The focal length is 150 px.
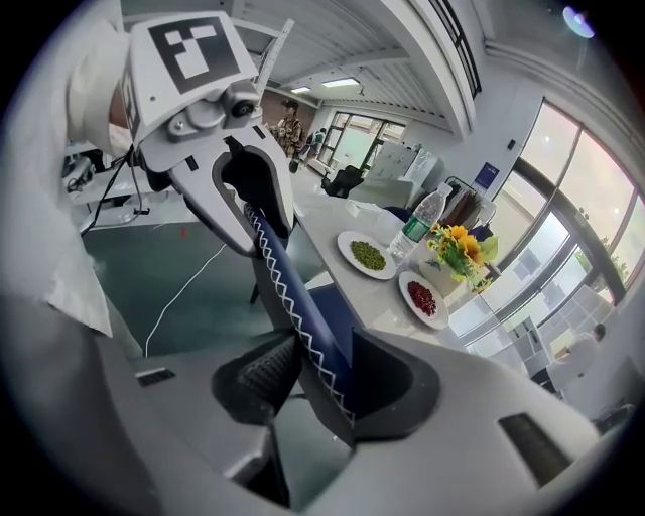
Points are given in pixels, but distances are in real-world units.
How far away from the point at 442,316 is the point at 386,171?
11.235ft

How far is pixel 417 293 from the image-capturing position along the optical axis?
28.6cm

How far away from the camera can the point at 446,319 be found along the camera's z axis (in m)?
0.266

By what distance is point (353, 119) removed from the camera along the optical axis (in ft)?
13.352

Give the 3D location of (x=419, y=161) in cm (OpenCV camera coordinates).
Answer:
(178.0, -173.4, 234.3)

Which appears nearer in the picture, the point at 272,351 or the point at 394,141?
the point at 272,351

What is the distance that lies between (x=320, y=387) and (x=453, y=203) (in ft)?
10.011

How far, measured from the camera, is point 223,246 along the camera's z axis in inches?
42.13

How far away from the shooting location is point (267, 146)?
119 mm

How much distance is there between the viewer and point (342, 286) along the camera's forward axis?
0.246m

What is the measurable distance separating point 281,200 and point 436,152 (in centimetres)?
374.7

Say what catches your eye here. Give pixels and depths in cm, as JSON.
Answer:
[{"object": "backrest", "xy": [288, 293], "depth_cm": 9.5}]

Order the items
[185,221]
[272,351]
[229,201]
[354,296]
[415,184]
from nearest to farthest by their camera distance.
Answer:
[272,351] → [229,201] → [354,296] → [185,221] → [415,184]

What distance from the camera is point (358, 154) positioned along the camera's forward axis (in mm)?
4143

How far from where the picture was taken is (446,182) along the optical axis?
218.9 cm

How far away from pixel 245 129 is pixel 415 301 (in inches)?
14.49

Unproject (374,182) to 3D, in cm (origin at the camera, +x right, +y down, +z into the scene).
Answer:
(105.8, -153.1, 304.4)

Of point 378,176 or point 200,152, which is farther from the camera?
point 378,176
